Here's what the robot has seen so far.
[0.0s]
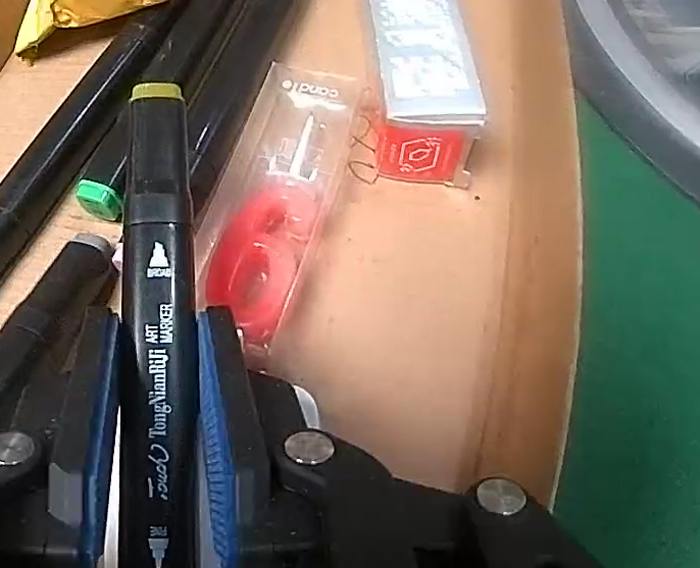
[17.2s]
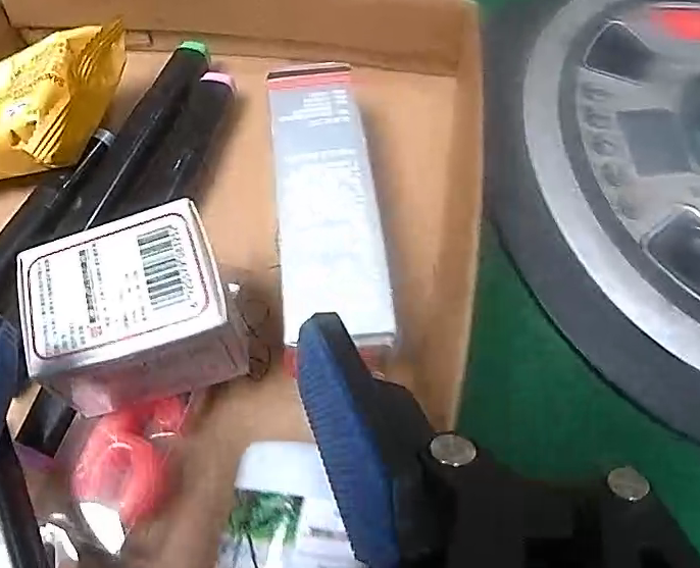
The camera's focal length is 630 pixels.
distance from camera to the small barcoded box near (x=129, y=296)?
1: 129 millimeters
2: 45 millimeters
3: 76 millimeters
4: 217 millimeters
1
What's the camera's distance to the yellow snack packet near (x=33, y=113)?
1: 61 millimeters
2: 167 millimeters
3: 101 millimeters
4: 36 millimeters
2
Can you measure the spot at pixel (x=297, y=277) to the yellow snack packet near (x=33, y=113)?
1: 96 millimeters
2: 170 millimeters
1
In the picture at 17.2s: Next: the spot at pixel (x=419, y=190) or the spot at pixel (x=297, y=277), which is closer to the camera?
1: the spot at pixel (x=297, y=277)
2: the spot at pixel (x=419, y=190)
1
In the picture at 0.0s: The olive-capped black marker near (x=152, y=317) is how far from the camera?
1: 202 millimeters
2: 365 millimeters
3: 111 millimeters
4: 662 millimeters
3
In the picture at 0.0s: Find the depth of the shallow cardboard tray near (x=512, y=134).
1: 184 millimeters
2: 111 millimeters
1
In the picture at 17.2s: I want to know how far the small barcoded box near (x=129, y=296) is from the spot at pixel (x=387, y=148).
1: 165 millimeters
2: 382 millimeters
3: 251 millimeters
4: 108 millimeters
4
